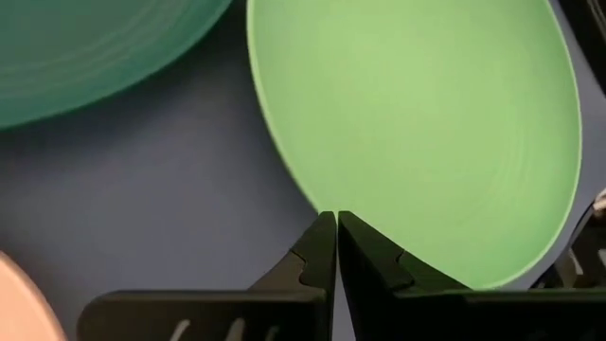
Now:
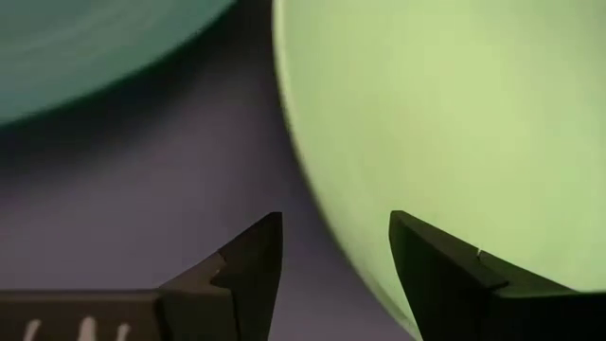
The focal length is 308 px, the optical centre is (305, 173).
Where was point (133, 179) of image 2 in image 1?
[150, 156]
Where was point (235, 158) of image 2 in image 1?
[223, 140]
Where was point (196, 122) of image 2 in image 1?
[193, 114]
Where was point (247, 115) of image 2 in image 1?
[231, 107]
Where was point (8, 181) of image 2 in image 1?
[66, 159]
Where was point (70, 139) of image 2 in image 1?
[104, 129]
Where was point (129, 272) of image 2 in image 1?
[151, 221]
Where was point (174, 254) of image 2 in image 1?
[182, 209]
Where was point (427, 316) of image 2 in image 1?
on the gripper
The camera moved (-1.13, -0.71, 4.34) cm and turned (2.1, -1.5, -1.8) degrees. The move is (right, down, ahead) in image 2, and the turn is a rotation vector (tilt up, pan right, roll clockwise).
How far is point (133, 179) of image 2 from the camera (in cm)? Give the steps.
Same point in image 1: (150, 156)
Lens distortion: small
Corrected for the turn = (150, 156) rotated by (-2.1, 1.5, 1.8) degrees = (161, 163)
Parallax in x = 161 - 133 = 28 px
Pixels from centre = 161 - 305 = -144 px
Depth = (focal length × move right - pixels from centre × move ahead) / parallax = (308 × (-1.13) - (-144) × 4.34) / 28 = (-348.04 - (-624.96)) / 28 = 276.92 / 28 = 9.9 cm
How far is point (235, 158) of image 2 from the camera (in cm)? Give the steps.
Same point in image 1: (223, 140)
Lens distortion: small
Corrected for the turn = (223, 140) rotated by (-2.1, 1.5, 1.8) degrees = (233, 149)
Parallax in y = 149 - 158 = -9 px, too small to triangulate
Depth by eye ≈ 11.9 cm
